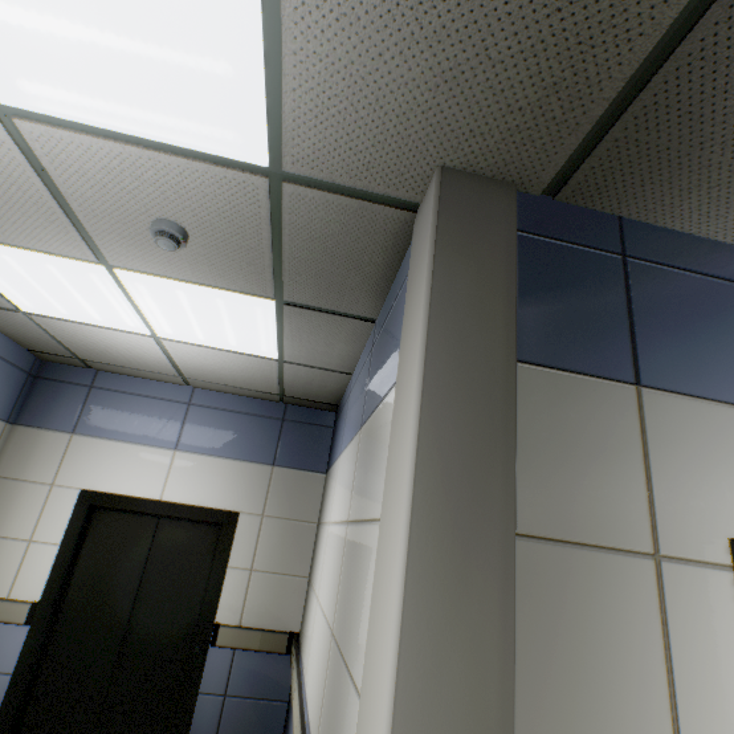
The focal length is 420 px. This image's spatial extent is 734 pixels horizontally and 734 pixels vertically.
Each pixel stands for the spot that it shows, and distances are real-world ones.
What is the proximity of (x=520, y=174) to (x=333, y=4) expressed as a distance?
78cm

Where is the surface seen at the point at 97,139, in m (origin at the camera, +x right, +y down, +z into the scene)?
(-1.02, -0.86, 1.59)

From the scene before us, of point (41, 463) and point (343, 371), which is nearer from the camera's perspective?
point (343, 371)

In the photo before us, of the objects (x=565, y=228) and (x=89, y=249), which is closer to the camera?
(x=565, y=228)

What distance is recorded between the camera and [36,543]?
12.6 ft

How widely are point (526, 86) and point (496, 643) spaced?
1471 mm

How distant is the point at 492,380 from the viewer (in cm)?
124

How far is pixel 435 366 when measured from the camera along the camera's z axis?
4.00ft

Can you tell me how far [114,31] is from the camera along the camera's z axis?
1.22 m

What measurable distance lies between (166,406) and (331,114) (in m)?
3.87

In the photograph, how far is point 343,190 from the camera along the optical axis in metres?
1.68

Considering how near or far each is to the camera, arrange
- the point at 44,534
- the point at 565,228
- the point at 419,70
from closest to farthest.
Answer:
the point at 419,70, the point at 565,228, the point at 44,534

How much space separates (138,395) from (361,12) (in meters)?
4.28

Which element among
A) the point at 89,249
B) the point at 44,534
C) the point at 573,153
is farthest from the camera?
the point at 44,534

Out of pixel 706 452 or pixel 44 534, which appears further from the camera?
pixel 44 534

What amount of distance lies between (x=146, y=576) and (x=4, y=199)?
3.44 meters

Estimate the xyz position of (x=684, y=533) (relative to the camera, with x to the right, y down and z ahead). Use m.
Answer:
(0.90, 0.47, 1.21)

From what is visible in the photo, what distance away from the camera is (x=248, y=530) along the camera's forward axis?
13.7 ft

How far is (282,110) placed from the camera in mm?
1381

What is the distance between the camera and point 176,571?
405 cm

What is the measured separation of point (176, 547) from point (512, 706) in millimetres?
3965

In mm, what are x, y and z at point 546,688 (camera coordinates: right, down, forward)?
(426, 764, 1008)

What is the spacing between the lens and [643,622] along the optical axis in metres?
1.10
